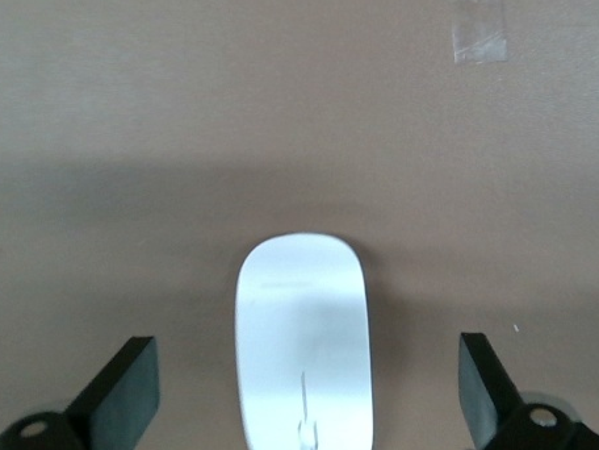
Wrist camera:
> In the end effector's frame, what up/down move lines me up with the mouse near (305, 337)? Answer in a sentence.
You'd move 2.3 centimeters down.
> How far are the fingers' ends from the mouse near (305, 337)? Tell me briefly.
My estimate: 5.9 centimeters.
